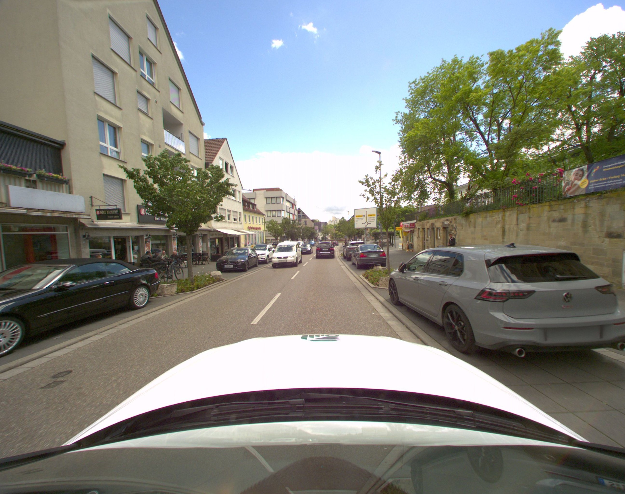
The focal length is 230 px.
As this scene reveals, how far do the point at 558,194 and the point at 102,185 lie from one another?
19192mm

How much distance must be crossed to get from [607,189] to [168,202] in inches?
567

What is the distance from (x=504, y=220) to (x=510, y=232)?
65 cm

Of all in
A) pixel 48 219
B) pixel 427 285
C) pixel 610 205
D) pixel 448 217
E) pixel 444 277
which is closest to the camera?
pixel 444 277

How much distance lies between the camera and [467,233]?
1394 centimetres

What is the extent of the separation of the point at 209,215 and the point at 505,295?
9.13 metres

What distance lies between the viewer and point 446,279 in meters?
3.58

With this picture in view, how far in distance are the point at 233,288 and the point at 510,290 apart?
8231mm

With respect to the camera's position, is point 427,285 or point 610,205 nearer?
point 427,285

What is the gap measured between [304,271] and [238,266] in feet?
13.5

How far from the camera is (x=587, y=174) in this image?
6.99 m

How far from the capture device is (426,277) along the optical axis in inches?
163

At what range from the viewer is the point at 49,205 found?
8805 mm

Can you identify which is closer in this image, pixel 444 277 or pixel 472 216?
pixel 444 277

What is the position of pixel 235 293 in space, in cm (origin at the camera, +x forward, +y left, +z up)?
(780, 271, -159)

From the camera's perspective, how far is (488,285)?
2853mm

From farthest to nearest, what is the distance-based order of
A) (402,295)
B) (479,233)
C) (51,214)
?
(479,233) > (51,214) > (402,295)

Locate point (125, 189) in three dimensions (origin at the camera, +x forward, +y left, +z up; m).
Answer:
(12.74, 10.41, 3.01)

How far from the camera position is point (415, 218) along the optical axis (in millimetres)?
25949

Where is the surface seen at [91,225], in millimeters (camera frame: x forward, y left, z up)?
(10492, 10108, 892)

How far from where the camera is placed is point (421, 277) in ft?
14.1

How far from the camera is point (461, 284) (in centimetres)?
321

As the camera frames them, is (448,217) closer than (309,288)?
No
